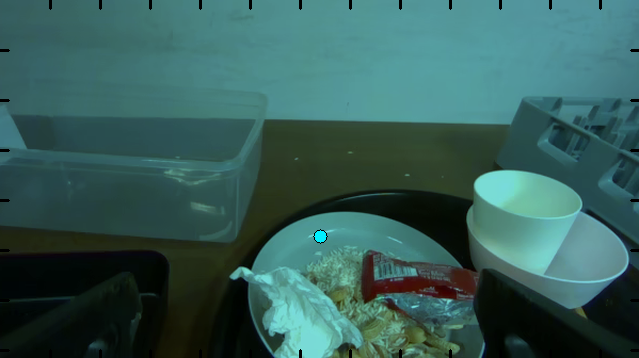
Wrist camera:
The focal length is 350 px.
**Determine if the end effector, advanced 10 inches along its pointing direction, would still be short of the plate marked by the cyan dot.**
No.

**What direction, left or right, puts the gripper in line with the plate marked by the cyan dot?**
right

